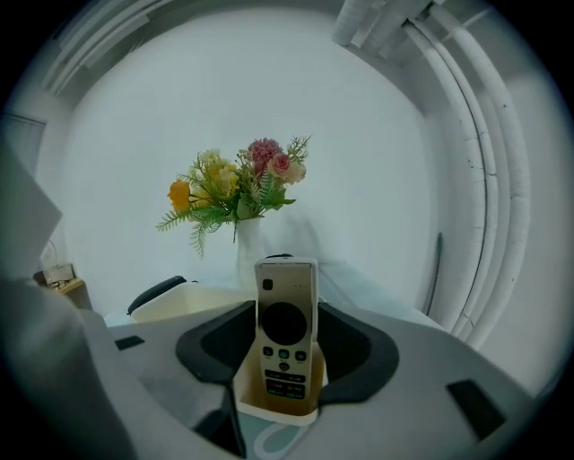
In the actual world, the slim beige remote control near (285, 296) is how far from the surface at (181, 294)? Answer in centimetres. Answer in a sentence.
The vector from the slim beige remote control near (285, 296) to the surface at (181, 294) has a length of 22.1 centimeters.
Depth reading at the slim beige remote control near (285, 296)? Answer in centimetres. Answer in a sentence.
Seen from the camera, the slim beige remote control near (285, 296) lies at a depth of 10.0 centimeters.
From the camera's point of view, how much farther is the surface at (376, 123) than the surface at (181, 294)? Answer in centimetres. Answer in a sentence.
Subtracting the depth of the surface at (181, 294) from that of the surface at (376, 123) gives 24.1 centimeters.
Of the surface at (256, 199) and the surface at (269, 166), which lies nearer to the camera? Answer in a sentence.
Measured from the camera, the closer of the surface at (256, 199) and the surface at (269, 166) is the surface at (269, 166).
